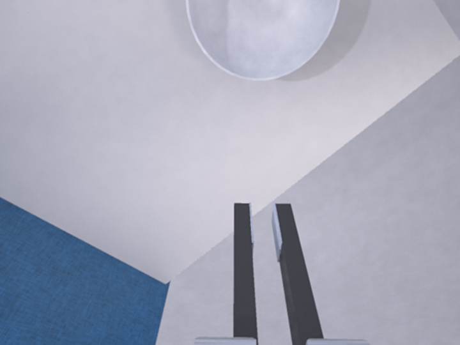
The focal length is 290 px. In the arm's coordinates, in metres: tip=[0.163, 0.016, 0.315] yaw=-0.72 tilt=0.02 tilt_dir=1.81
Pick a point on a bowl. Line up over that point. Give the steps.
Bowl: at (260, 34)
Where the gripper would land: (247, 63)
Offset right in the image: about 0.018 m
Offset up in the image: about 0.033 m
Image right, in the arm's axes = (cos(yaw), sin(yaw)) = (cos(-0.72), sin(-0.72)) = (0.752, -0.659)
Image up, in the arm's axes = (-sin(yaw), cos(yaw)) = (0.659, 0.752)
Move = offset right * image right + offset up * image up = 0.018 * (0.752, -0.659) + 0.033 * (0.659, 0.752) = (0.035, 0.013) m
New position = tip + move = (0.163, 0.016) + (0.035, 0.013) = (0.198, 0.029) m
Distance to move = sqrt(0.035^2 + 0.013^2) = 0.037 m
Already lined up (within 0.02 m)? 0.037 >= 0.02, so no
